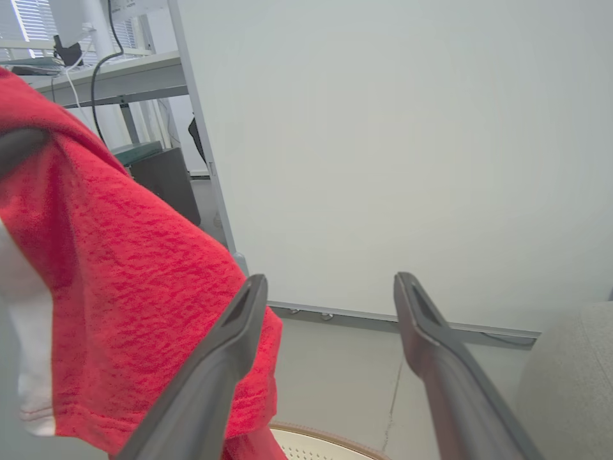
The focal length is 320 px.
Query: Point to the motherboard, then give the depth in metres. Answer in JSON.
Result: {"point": null, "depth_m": null}
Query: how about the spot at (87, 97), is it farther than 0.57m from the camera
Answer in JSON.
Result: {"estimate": true}
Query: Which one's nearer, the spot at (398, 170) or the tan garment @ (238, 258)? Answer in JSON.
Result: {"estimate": null}
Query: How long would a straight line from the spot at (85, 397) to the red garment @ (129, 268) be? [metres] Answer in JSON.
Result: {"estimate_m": 0.075}
